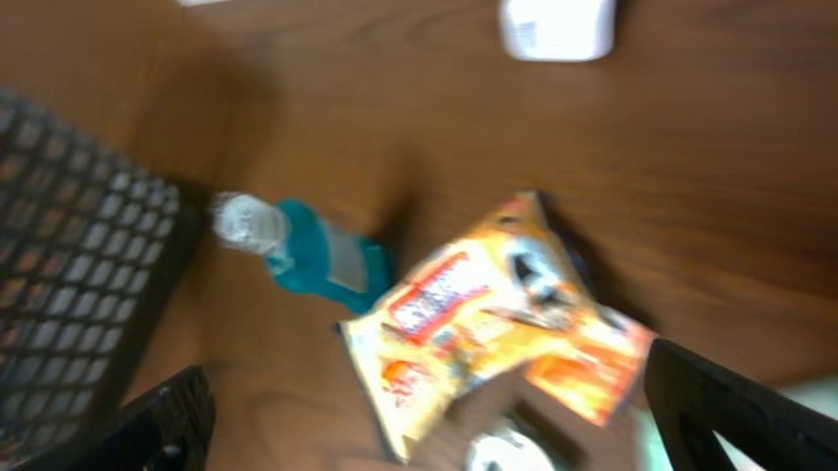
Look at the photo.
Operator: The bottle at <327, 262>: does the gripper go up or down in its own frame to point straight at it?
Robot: down
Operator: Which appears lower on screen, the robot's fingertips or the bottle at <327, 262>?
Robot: the robot's fingertips
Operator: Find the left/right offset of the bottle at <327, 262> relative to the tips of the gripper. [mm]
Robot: left 69 mm
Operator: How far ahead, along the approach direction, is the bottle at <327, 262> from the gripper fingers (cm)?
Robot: about 21.7 cm
